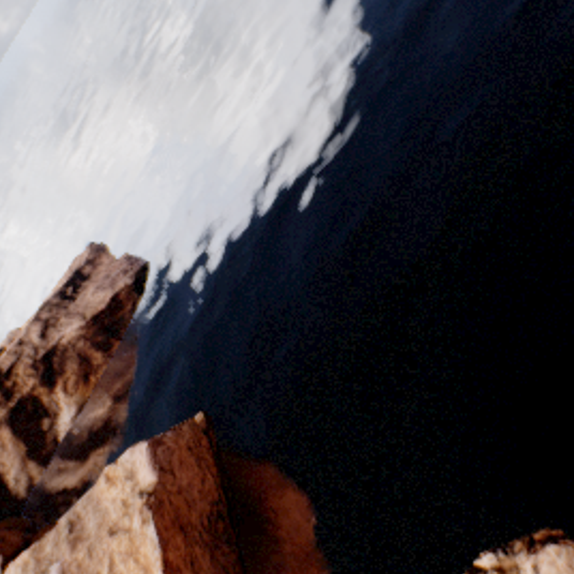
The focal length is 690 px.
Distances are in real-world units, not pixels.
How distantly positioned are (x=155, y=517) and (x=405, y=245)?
22.7m

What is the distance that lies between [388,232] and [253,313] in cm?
1468

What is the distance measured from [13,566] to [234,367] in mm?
20633

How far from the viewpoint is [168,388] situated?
2456 inches

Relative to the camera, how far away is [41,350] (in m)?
75.6

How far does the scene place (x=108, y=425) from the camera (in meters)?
68.5

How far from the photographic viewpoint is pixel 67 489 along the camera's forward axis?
228 feet

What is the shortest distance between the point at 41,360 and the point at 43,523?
1639 cm

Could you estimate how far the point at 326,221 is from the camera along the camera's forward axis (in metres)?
53.9

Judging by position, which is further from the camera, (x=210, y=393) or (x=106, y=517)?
(x=210, y=393)

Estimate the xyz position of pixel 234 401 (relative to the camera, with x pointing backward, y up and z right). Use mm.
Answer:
(-53187, -8487, -3996)

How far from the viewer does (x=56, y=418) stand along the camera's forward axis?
7586cm

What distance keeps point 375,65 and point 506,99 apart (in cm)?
1787

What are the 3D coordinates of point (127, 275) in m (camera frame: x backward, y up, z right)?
(-78.03, 1.67, -18.07)

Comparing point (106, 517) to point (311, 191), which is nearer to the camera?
point (106, 517)

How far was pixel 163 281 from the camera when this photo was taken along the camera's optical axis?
73.6 metres

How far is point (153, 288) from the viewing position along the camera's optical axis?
75017 millimetres

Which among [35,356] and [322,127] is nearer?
[322,127]

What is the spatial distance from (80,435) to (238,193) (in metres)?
30.0

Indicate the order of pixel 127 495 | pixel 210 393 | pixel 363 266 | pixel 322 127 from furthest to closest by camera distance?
1. pixel 322 127
2. pixel 210 393
3. pixel 363 266
4. pixel 127 495

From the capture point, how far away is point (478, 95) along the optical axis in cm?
4595

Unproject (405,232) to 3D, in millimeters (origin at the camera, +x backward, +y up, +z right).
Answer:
(-45876, 3860, 8003)

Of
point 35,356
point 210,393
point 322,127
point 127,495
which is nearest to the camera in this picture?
point 127,495
